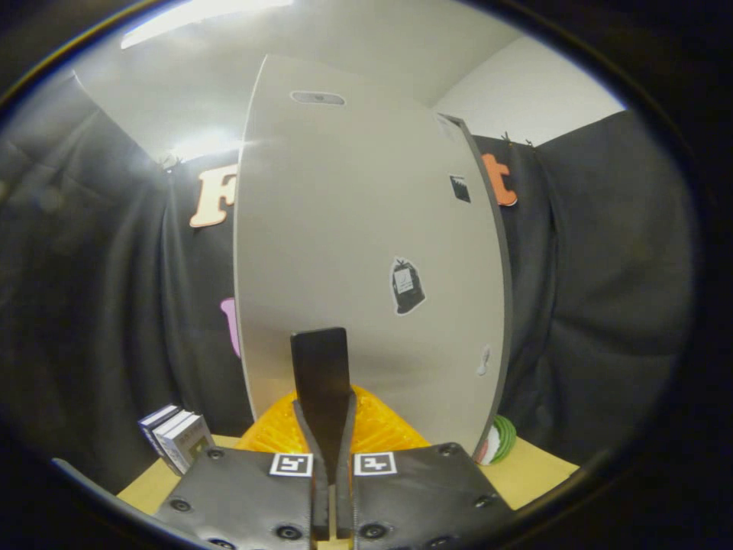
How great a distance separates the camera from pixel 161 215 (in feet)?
2.37

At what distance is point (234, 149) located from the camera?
770 mm

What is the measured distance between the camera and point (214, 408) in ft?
2.24

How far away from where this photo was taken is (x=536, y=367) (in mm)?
868

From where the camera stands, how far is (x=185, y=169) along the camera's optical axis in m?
0.76

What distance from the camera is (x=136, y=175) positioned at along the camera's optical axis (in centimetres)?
56.1

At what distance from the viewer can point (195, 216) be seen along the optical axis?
74.0cm

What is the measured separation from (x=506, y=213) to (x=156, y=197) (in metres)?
1.40

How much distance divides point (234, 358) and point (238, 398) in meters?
0.18

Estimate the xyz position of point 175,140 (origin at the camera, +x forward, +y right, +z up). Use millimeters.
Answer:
(755, -869, 762)

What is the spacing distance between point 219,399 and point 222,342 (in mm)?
266

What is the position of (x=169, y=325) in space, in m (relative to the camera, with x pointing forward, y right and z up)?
(0.682, -0.703, -0.207)

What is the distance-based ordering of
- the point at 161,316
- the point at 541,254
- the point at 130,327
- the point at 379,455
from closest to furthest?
the point at 379,455 → the point at 130,327 → the point at 161,316 → the point at 541,254

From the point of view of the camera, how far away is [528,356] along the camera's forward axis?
33.97 inches

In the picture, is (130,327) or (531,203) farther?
(531,203)

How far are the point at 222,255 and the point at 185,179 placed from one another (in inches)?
17.84

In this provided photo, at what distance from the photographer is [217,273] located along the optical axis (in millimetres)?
731

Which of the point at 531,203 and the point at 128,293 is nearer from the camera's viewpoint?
the point at 128,293

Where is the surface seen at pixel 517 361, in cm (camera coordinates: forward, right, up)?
(86.2, 65.4, -40.3)

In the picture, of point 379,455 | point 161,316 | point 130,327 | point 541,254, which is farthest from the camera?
point 541,254

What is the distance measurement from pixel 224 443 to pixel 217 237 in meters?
0.83

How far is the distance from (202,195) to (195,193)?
0.04 metres
